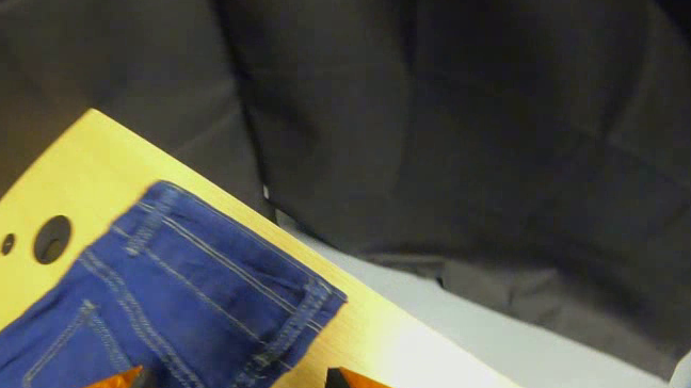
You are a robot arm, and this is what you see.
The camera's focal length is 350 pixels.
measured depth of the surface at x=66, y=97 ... 27 cm
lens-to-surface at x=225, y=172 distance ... 55 cm
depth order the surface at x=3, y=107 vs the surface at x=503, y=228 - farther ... The surface at x=503, y=228
